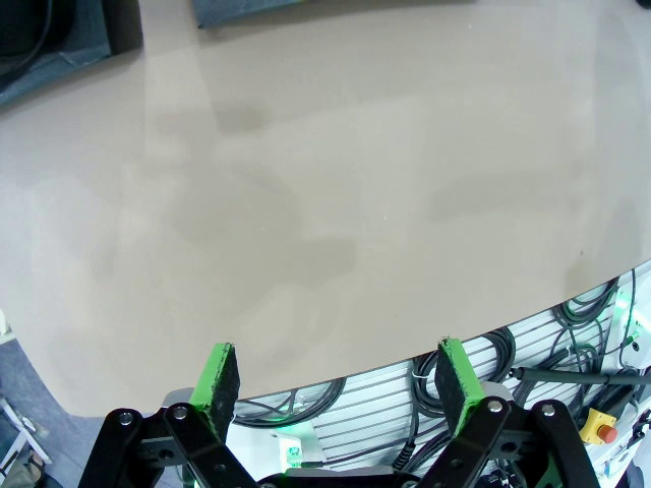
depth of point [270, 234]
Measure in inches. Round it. It's 11 inches away.
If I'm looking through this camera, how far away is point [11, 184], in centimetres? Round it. Somewhere near 23 centimetres.
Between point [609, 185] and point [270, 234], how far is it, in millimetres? approx 342 millimetres
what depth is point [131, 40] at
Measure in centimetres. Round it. It's roughly 21 centimetres from the lens.
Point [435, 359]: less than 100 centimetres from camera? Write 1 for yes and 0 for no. 1
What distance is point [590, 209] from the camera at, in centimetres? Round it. Its depth is about 30 centimetres.
